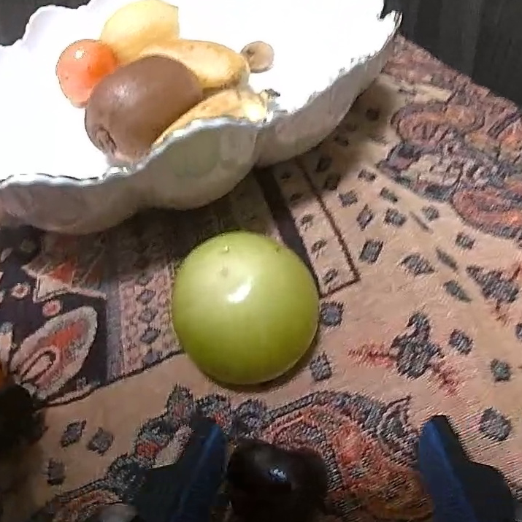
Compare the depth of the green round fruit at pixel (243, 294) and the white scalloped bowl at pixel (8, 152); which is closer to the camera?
The nearer one is the green round fruit.
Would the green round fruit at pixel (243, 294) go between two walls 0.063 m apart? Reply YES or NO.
YES
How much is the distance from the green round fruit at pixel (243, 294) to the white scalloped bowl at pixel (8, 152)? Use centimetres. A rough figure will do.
Just about 21 cm.
